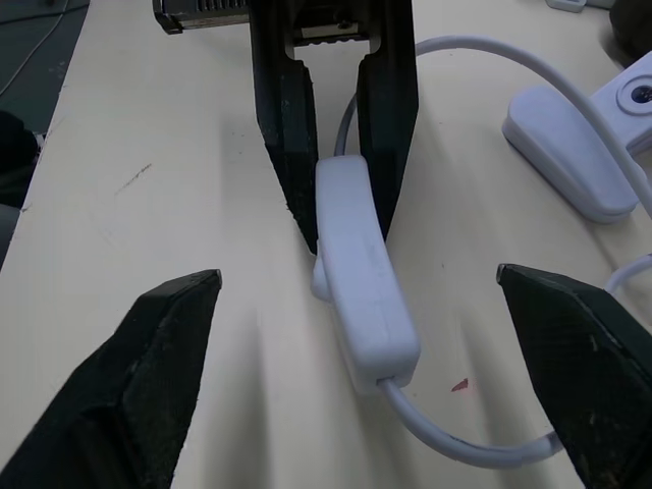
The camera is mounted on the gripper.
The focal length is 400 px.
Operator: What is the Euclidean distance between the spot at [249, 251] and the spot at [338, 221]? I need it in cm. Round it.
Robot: About 8 centimetres.
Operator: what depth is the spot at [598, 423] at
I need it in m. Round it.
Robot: About 0.07 metres.
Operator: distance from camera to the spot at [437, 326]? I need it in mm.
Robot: About 158 millimetres.
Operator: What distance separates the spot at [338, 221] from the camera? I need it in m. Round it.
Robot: About 0.10 metres.
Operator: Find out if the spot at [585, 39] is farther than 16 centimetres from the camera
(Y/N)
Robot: Y.
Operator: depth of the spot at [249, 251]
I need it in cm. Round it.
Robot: About 17 centimetres.
